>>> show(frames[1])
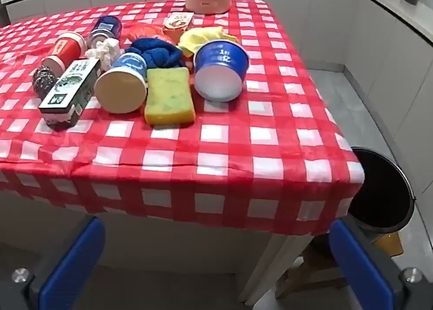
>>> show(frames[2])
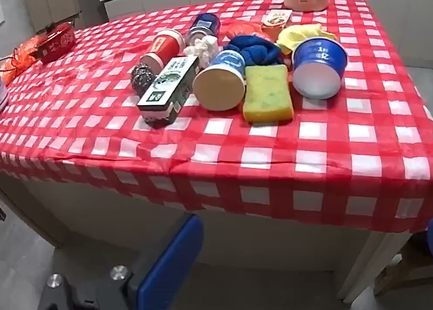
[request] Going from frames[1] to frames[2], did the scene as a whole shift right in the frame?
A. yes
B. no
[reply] A
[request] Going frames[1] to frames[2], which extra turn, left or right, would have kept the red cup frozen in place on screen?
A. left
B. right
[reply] B
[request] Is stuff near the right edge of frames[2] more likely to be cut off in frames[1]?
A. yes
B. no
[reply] B
